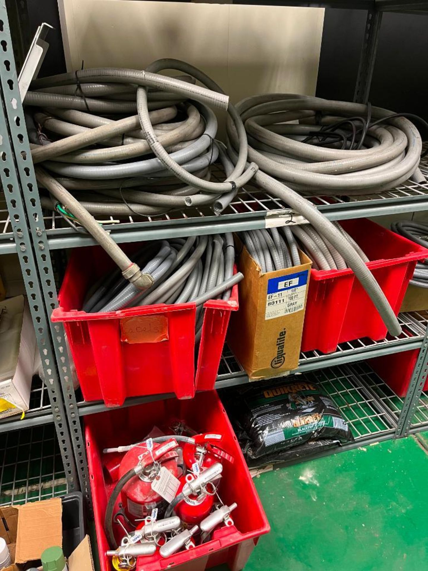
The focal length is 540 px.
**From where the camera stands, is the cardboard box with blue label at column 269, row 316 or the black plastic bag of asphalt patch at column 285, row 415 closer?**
cardboard box with blue label

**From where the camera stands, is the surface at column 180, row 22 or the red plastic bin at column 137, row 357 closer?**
red plastic bin at column 137, row 357

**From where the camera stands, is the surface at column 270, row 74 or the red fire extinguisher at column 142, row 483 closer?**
red fire extinguisher at column 142, row 483

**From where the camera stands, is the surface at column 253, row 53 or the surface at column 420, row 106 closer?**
surface at column 253, row 53

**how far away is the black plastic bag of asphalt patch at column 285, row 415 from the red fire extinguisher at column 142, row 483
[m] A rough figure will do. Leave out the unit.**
0.6

